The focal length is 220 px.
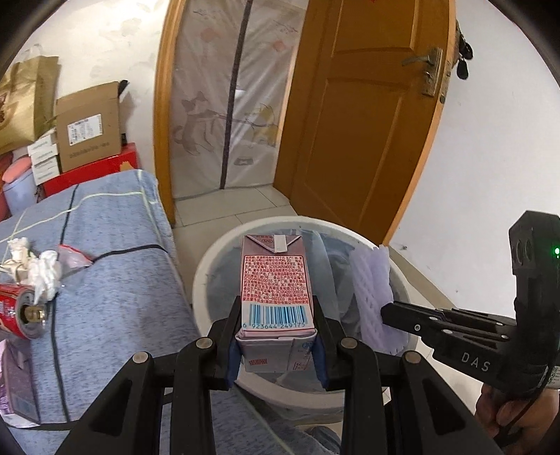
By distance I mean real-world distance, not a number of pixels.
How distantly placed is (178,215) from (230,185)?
441 millimetres

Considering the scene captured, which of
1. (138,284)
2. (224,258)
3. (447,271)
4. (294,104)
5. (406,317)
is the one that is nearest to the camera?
(406,317)

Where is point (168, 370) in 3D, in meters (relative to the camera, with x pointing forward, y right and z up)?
(0.060, -0.042, -0.052)

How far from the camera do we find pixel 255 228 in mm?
273

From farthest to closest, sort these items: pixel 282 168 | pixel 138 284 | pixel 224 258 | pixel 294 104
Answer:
pixel 282 168
pixel 294 104
pixel 224 258
pixel 138 284

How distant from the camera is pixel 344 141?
0.852 metres

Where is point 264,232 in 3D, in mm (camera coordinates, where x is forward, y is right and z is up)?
(283, -21, -7)

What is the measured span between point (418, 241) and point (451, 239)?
0.192 meters

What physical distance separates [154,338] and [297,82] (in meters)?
1.431

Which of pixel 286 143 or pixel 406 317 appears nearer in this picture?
pixel 406 317

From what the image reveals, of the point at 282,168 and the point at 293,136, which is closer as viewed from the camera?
the point at 293,136

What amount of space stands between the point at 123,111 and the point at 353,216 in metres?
1.031

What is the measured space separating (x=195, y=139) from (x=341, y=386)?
1302 mm

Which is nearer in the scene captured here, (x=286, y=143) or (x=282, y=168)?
(x=286, y=143)

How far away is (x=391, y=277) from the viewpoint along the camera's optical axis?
245mm

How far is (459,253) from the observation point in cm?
74.9

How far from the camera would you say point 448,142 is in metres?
0.696

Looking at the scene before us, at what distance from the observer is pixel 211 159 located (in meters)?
1.250

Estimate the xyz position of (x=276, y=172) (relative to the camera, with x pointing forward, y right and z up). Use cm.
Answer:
(154.3, -2.2, 39.7)

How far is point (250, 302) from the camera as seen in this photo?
92mm

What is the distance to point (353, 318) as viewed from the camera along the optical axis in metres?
0.300

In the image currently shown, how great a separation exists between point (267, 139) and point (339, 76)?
69.0cm

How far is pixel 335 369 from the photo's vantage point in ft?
0.206
